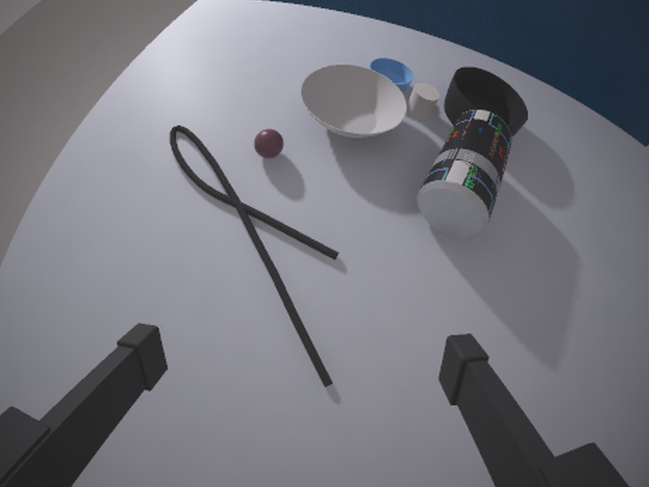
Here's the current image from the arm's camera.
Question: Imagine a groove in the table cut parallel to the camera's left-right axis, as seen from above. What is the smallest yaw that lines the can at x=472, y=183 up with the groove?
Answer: 57 deg

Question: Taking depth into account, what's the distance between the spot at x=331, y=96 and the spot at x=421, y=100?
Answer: 100 millimeters

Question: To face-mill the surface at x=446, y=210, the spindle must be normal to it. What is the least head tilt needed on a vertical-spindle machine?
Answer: 90 deg

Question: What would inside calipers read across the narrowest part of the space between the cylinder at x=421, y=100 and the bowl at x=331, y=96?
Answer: 20 millimeters

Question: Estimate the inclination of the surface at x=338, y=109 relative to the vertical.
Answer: 90 deg

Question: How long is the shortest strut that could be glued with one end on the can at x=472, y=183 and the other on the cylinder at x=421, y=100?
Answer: 33 millimeters

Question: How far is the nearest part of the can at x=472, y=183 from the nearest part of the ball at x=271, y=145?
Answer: 128 millimeters

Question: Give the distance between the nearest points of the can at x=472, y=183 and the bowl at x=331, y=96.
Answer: 47 millimeters

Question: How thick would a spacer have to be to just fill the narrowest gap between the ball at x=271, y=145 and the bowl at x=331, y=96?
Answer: 34 millimeters

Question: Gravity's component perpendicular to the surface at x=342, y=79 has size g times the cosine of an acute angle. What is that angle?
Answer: 52 deg

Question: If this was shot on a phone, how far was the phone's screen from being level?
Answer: 24 deg

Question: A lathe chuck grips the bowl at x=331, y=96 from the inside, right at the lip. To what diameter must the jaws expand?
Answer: 107 millimeters

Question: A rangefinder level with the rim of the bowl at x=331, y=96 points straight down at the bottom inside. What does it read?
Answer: 31 millimeters

